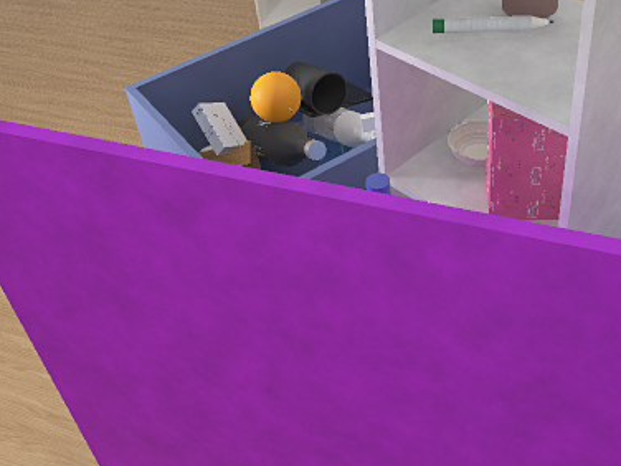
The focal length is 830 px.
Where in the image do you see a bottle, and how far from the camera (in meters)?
(281,141), 1.345 meters

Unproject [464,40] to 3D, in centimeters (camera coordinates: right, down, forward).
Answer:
(18.0, -22.5, 95.4)

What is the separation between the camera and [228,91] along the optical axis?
58.48 inches

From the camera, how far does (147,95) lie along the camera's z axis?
4.581ft

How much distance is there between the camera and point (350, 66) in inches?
63.61

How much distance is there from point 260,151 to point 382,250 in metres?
0.610

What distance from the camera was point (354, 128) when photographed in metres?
1.380

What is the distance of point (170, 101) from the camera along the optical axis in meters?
1.429

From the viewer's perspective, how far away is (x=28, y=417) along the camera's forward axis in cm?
219.1

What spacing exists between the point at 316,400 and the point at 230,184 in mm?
373

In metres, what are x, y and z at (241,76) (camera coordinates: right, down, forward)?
(-0.123, -0.281, 1.483)

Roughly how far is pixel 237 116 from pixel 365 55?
0.967 ft

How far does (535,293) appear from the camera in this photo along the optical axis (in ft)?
2.620

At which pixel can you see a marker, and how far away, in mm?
(488, 23), 950 mm

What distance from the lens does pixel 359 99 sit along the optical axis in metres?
1.496
